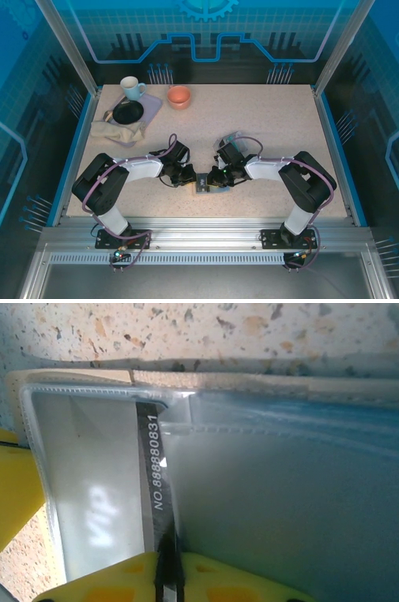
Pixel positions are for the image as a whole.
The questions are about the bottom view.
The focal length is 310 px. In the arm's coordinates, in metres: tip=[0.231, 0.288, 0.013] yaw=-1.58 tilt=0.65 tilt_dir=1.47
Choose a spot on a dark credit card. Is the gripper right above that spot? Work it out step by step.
Dark credit card: at (156, 466)
Where the gripper would land: (168, 566)
Gap right in the image: about -0.003 m
Gap up in the image: about 0.033 m
Image right, in the arm's axes = (cos(yaw), sin(yaw)) = (cos(-1.58), sin(-1.58)) = (-0.009, -1.000)
Image up, in the arm's axes = (-sin(yaw), cos(yaw)) = (1.000, -0.009)
Move = gap right * image right + gap up * image up = -0.003 * (-0.009, -1.000) + 0.033 * (1.000, -0.009) = (0.033, 0.003) m
Goal = tip + move = (0.231, 0.288) + (0.033, 0.003) = (0.264, 0.291) m
Length of the move = sqrt(0.033^2 + 0.003^2) = 0.033 m
Lined up (within 0.02 m)? 0.033 >= 0.02, so no
